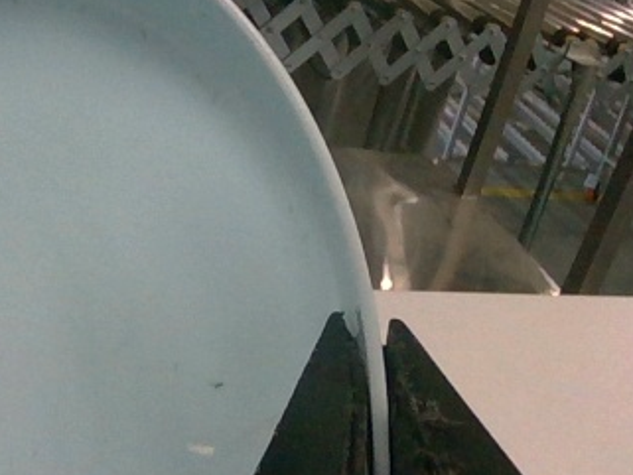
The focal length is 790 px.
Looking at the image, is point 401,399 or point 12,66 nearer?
point 401,399

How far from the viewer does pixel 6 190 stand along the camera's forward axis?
13.5 centimetres

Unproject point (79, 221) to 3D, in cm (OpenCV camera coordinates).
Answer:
(-3.9, -0.3, 13.0)

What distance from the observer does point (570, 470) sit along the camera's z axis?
0.556 m

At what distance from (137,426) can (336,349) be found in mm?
43

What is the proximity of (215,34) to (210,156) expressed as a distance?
19 mm

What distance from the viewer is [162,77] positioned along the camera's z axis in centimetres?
12.7

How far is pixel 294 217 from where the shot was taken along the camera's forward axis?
10.3cm

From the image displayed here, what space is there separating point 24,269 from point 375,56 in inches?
61.56

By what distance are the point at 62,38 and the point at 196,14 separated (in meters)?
0.033

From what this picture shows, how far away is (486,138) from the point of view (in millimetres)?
1532

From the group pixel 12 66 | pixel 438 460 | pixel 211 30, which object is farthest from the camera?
pixel 12 66

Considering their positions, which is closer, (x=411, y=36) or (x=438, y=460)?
(x=438, y=460)

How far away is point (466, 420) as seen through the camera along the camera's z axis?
8.3 cm

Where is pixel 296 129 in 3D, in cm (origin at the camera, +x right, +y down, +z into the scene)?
(-0.3, -1.4, 9.8)

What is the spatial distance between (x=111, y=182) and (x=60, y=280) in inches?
0.71

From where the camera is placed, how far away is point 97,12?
13.2cm

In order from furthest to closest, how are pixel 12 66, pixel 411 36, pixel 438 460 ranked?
pixel 411 36 → pixel 12 66 → pixel 438 460

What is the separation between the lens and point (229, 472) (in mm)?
107

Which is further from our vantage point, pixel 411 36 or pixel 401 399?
pixel 411 36

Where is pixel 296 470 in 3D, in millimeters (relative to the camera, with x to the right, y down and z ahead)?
(-2, 21, 75)

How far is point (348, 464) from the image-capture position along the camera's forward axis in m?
0.076
